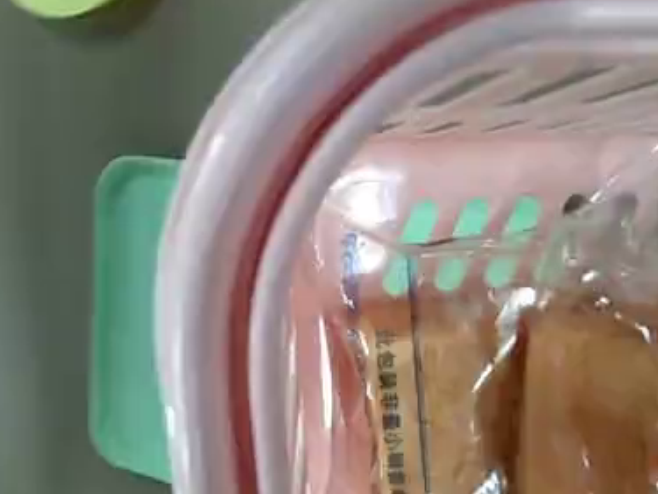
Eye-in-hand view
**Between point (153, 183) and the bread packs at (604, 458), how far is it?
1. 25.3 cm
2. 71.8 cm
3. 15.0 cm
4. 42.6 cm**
4.

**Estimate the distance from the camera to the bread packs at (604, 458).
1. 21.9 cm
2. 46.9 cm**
1.

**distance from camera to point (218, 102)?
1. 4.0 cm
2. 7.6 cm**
2.

